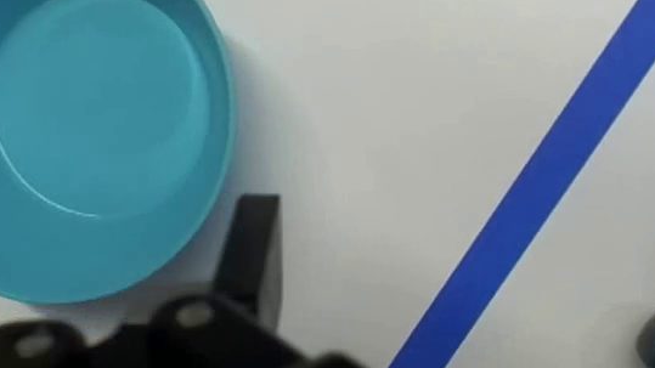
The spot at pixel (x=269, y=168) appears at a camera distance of 459 mm.
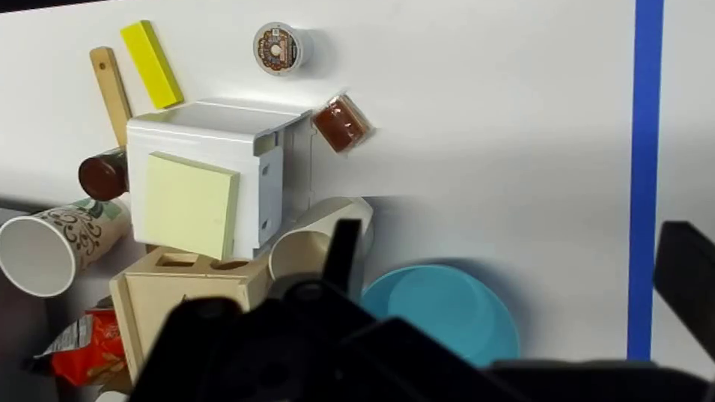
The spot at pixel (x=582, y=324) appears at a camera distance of 576 mm.
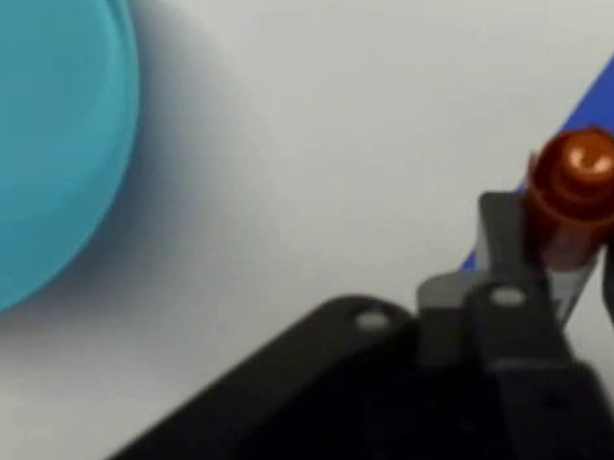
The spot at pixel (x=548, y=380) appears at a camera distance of 101 mm.
